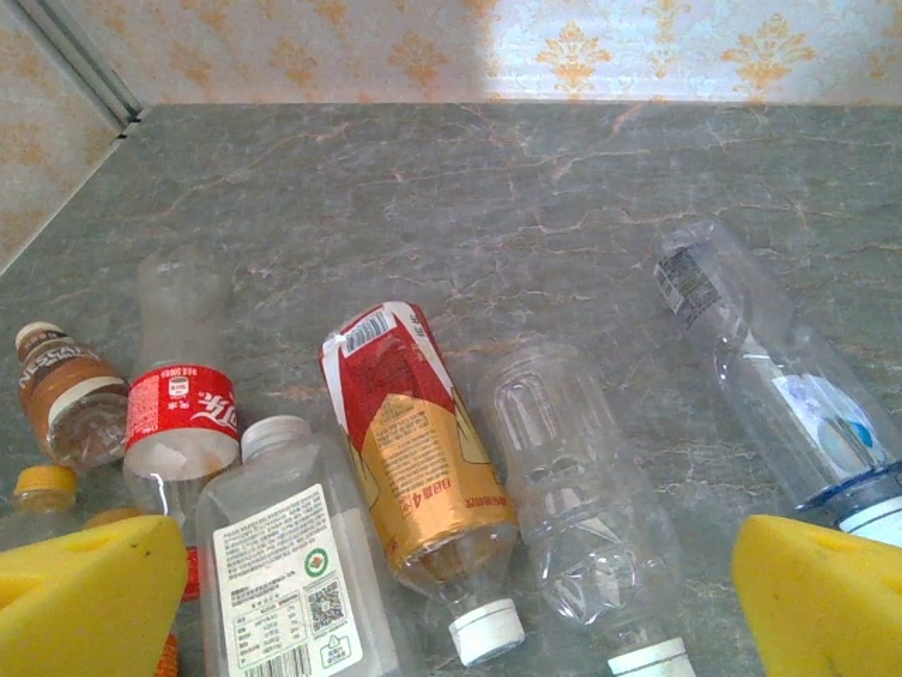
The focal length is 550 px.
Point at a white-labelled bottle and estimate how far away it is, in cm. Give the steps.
Position in the image: (828, 443)
Endpoints: (740, 420), (837, 355)
Size in the image = √((837 − 740)² + (420 − 355)²) = 117 px
True size ≈ 5.2 cm
Distance from the camera = focal length × true size / size in the image = 550 × 5.2 / 117 = 24.4 cm
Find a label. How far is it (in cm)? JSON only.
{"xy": [289, 626], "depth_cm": 24.2}
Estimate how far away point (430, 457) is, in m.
0.26
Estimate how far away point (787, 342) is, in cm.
26.2
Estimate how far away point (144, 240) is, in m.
0.51
